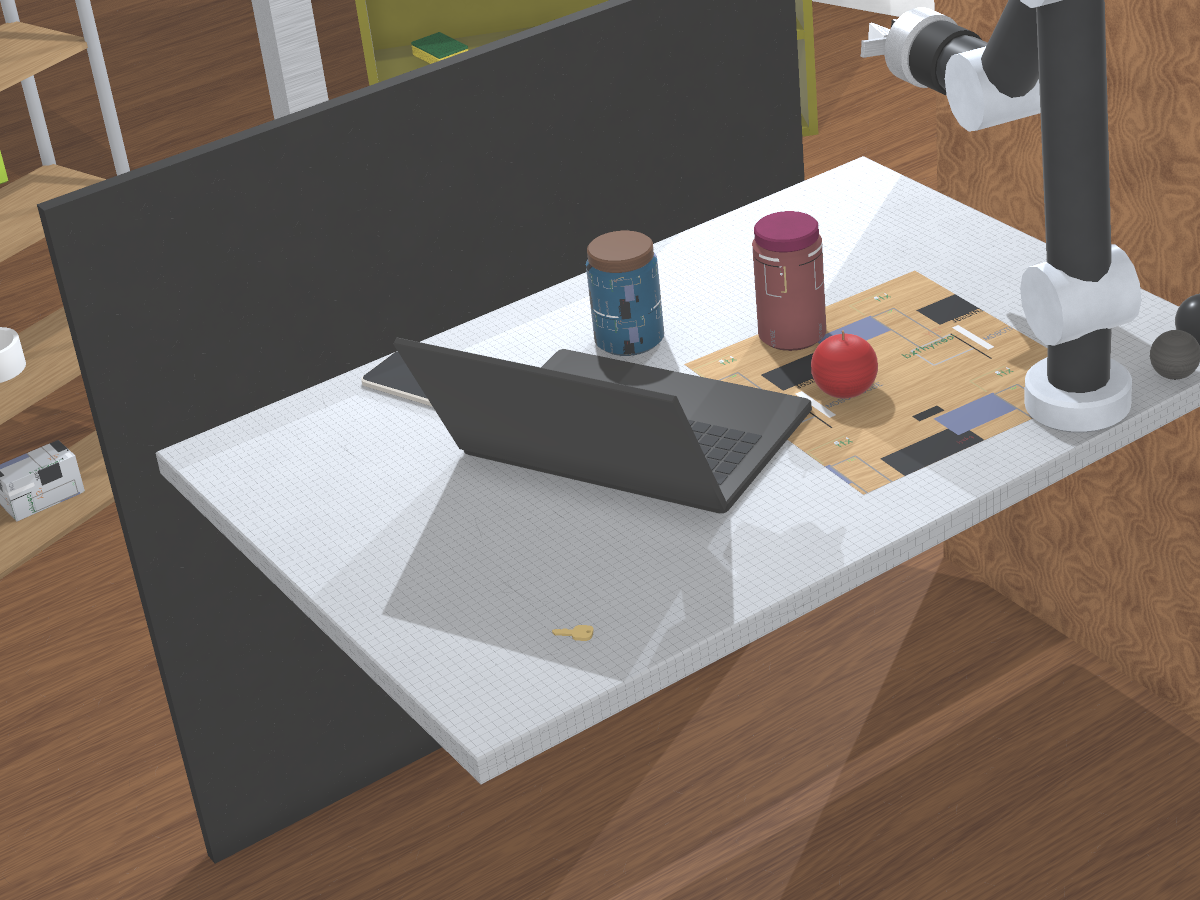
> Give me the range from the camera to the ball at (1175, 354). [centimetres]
224 cm
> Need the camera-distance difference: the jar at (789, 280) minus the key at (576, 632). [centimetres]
32 cm
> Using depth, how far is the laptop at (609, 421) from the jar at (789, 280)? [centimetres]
35 cm
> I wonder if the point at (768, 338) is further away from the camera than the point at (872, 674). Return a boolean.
false
